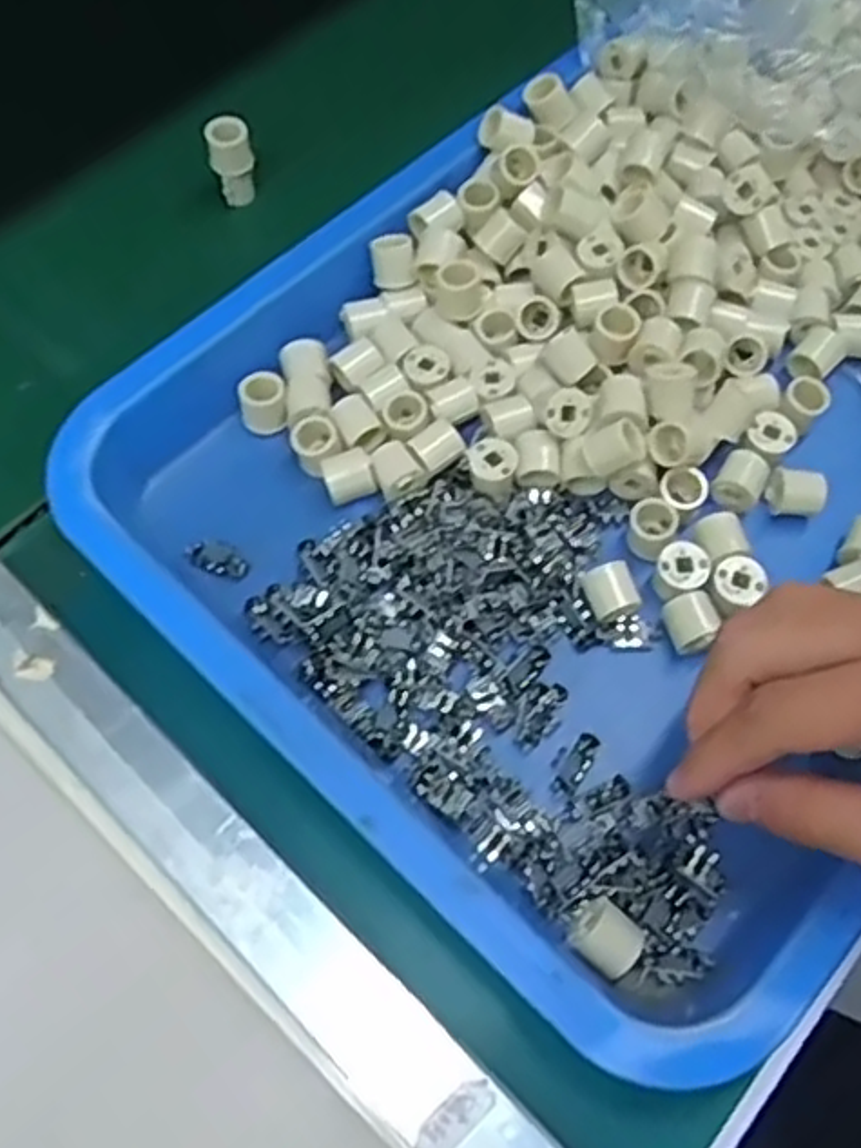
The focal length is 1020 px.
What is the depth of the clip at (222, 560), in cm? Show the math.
Endpoints: (189, 549), (249, 570)
Real size ≈ 2.6 cm
Size in pixels = √((249 − 189)² + (570 − 549)²) = 64 px
Depth = focal length × real size ÷ size in pixels = 1020 × 2.6 ÷ 64 = 41.4 cm
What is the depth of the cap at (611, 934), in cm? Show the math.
Endpoints: (575, 911), (636, 965)
Real size ≈ 2.7 cm
Size in pixels = √((636 − 575)² + (965 − 911)²) = 81 px
Depth = focal length × real size ÷ size in pixels = 1020 × 2.7 ÷ 81 = 34.0 cm
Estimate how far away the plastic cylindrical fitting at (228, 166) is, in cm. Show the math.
Endpoints: (221, 114), (243, 206)
Real size ≈ 4.7 cm
Size in pixels = √((243 − 221)² + (206 − 114)²) = 95 px
Depth = focal length × real size ÷ size in pixels = 1020 × 4.7 ÷ 95 = 50.5 cm
